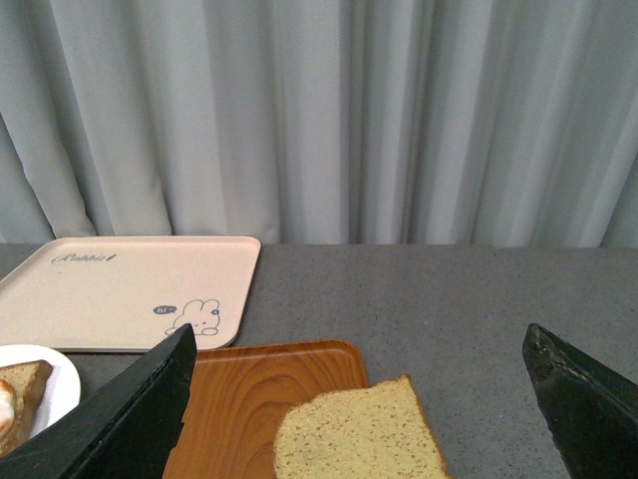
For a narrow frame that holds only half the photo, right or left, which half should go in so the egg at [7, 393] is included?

Left

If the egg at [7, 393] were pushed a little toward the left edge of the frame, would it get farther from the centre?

Yes

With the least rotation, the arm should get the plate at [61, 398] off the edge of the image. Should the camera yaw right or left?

Right

